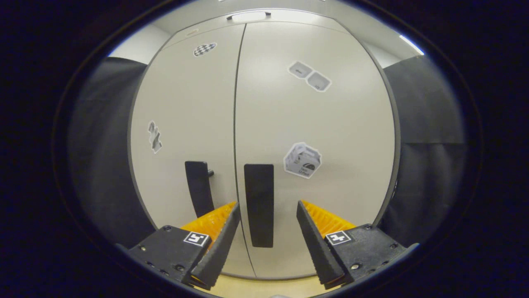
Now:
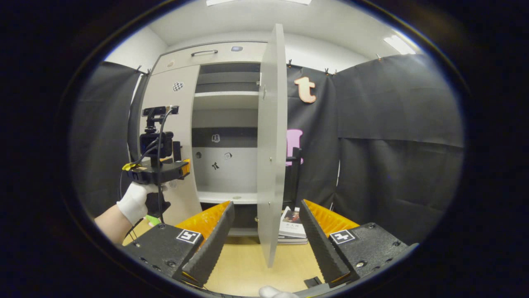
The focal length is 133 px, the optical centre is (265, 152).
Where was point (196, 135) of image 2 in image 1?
hidden
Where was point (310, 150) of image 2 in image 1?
hidden
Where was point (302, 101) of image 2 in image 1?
hidden
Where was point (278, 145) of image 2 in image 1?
moved
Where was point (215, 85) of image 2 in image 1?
hidden
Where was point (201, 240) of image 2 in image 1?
on the gripper
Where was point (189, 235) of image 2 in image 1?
on the gripper
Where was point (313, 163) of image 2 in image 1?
hidden
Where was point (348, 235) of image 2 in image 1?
on the gripper
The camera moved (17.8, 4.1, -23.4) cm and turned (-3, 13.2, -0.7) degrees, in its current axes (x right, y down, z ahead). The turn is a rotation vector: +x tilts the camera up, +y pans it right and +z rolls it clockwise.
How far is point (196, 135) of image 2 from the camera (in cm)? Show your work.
In image 1: hidden, so can't triangulate
Estimated depth ≈ 69.8 cm
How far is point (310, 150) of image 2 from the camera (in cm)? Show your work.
In image 1: hidden, so can't triangulate
Estimated depth ≈ 104.6 cm
